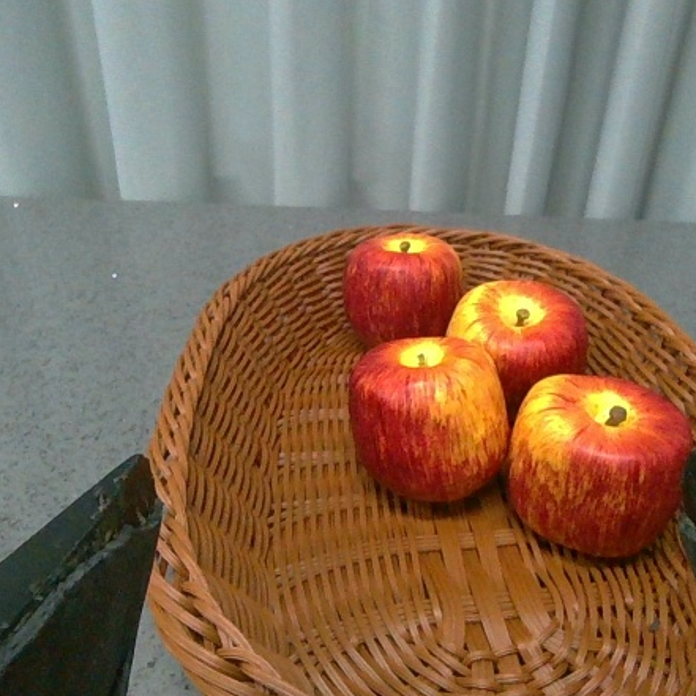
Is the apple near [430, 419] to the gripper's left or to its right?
right
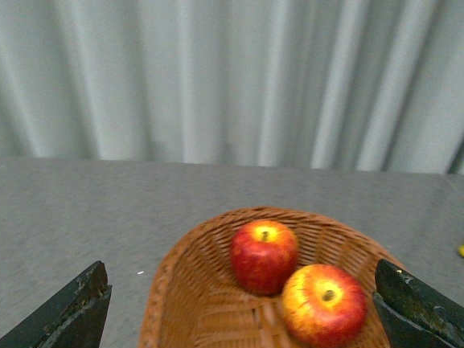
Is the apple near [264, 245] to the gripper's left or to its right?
right
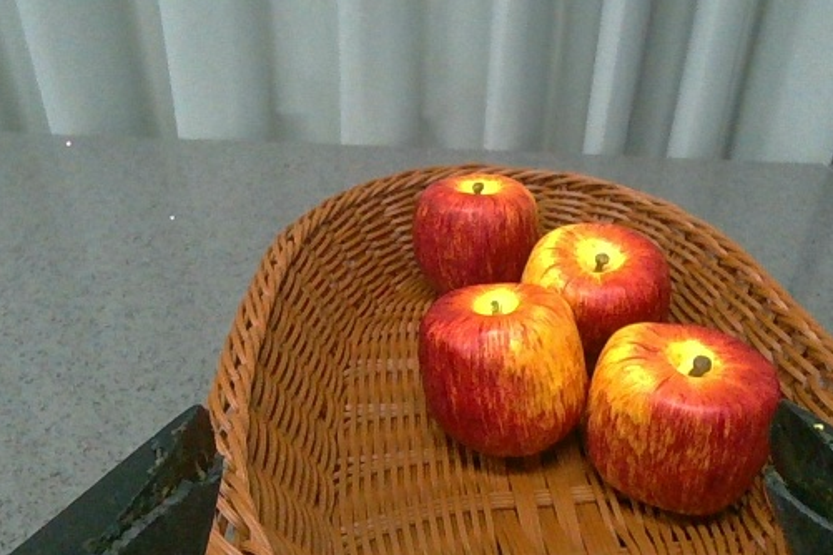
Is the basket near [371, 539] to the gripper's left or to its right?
left
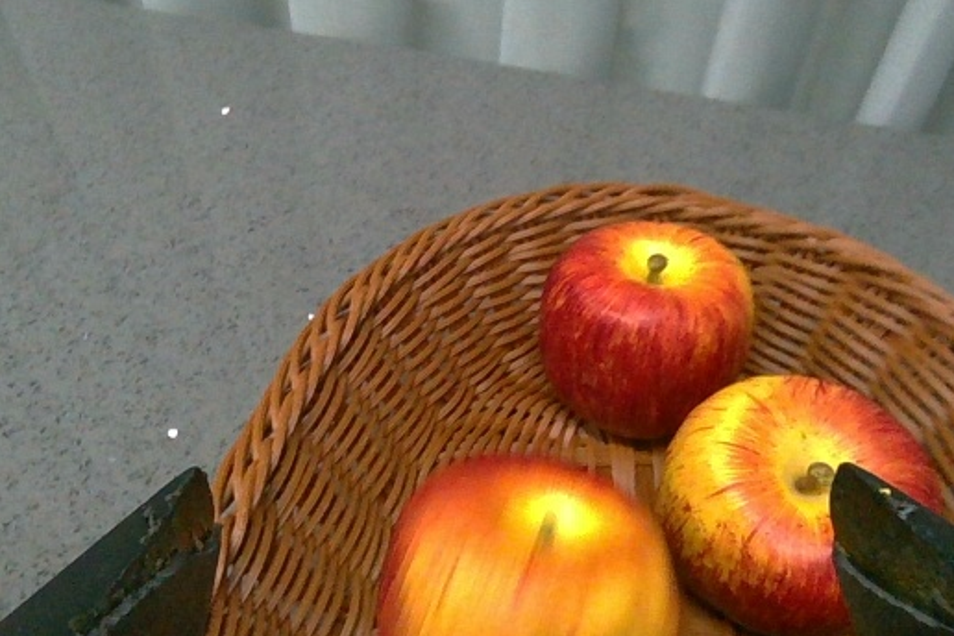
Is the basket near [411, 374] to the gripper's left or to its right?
left
